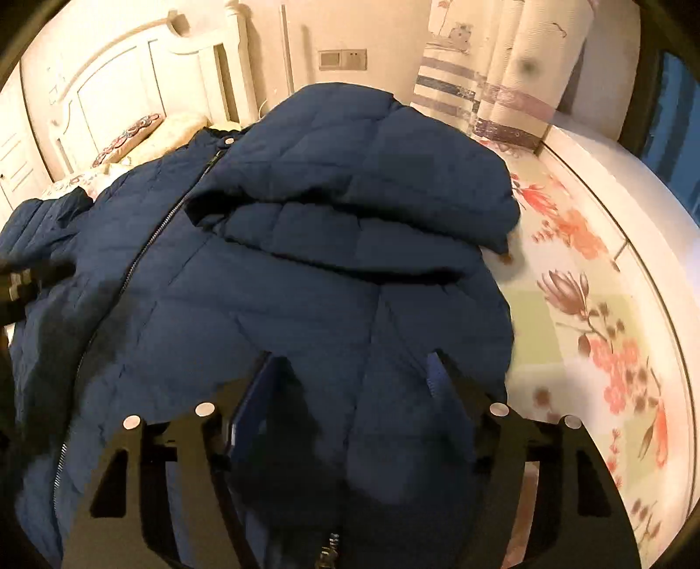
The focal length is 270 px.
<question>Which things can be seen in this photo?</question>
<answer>A dark blue quilted jacket, black gripper jaws, a floral-patterned surface, a curtain, a white headboard, pillows and a wall socket plate are in view.</answer>
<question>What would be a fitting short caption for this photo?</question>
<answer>Folding a jacket in a bedroom</answer>
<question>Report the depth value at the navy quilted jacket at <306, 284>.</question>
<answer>15.0 centimetres</answer>
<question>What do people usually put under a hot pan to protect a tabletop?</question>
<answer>A trivet or heatproof mat</answer>
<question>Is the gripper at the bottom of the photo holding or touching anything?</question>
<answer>Its two jaws are at the front of the dark blue quilted garment, and they seem to be touching or pinching the fabric.</answer>
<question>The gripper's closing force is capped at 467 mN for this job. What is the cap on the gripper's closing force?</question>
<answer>467 mN</answer>
